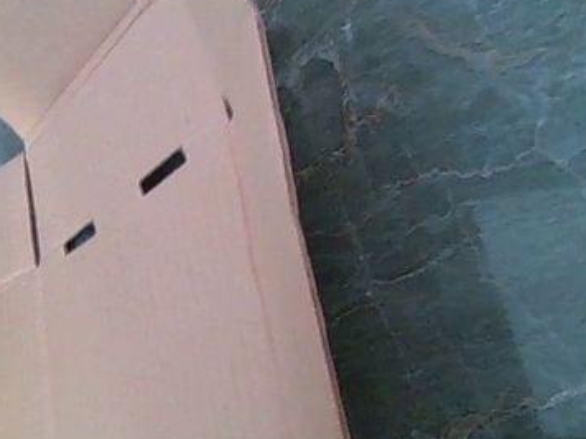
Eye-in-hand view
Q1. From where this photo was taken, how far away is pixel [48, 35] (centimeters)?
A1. 19.2 centimeters.

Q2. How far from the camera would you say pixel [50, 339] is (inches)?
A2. 7.7 inches.

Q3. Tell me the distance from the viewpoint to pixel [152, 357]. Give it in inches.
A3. 6.5 inches.

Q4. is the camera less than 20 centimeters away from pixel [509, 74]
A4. Yes.

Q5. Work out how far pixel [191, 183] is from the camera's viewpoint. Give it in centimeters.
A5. 16.6 centimeters.

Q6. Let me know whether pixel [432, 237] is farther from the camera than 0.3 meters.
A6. No.

